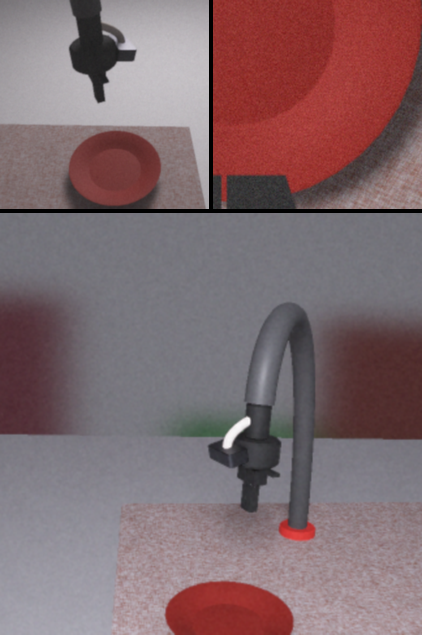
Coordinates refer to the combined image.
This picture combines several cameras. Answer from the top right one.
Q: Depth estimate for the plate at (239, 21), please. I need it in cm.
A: Somewhere near 29.3 cm.
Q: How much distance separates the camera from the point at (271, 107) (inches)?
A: Close to 12.3 in.
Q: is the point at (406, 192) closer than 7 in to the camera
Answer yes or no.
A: No.
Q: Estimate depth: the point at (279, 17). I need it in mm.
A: 298 mm, roughly.
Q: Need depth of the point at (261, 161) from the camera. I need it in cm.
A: Approximately 30.9 cm.
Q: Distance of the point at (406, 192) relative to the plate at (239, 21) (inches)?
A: approx 6.7 in
